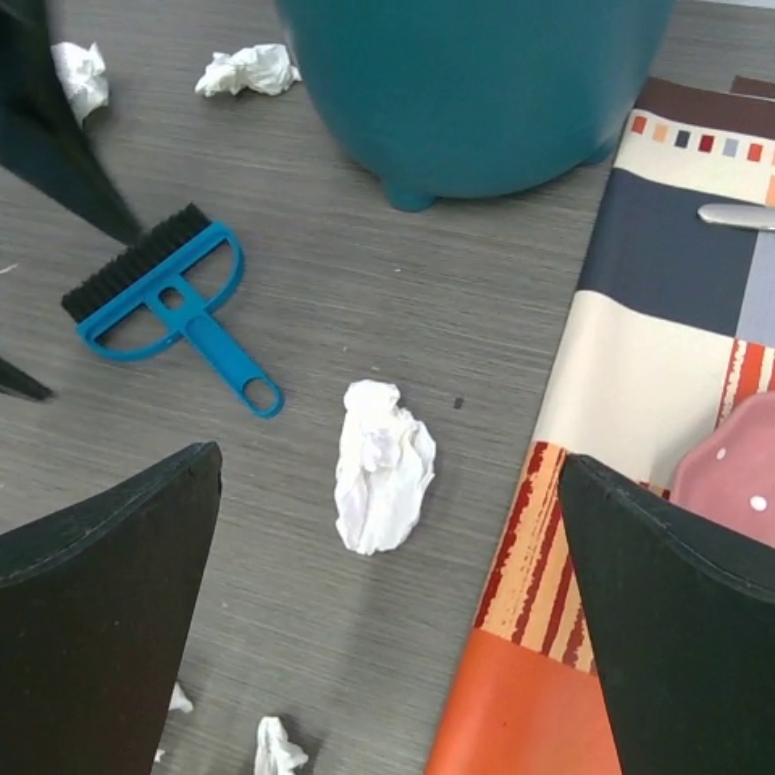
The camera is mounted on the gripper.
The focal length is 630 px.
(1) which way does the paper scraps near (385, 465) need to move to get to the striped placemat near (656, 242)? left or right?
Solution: right
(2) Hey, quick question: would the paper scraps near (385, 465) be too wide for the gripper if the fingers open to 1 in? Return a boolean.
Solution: true
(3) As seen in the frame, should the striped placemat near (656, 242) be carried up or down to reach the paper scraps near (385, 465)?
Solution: down
